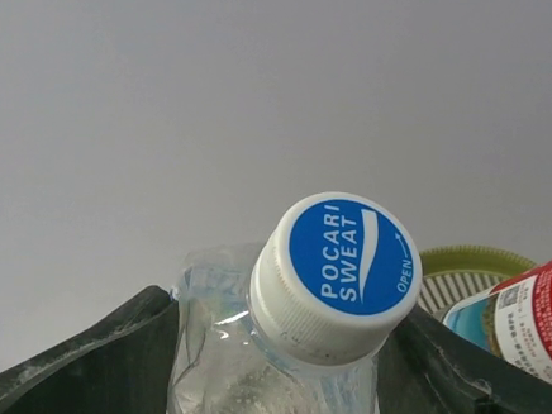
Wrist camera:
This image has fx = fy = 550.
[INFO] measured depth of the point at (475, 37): 39 centimeters
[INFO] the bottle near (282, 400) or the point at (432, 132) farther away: the point at (432, 132)
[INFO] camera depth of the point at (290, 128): 48 centimeters
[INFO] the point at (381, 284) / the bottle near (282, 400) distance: 5 centimeters
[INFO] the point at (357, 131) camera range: 47 centimeters
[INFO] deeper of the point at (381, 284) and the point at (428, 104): the point at (428, 104)
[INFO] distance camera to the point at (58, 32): 45 centimeters
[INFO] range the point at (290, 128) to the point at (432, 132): 12 centimeters
